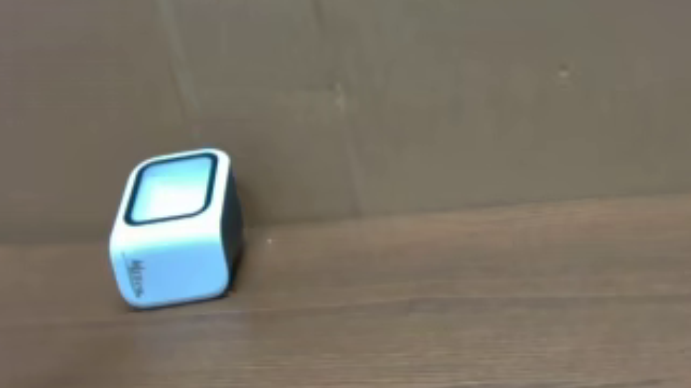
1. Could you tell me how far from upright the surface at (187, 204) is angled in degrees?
72°.
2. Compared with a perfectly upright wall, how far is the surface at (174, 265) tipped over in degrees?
2°.
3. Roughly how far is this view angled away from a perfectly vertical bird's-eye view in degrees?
69°.
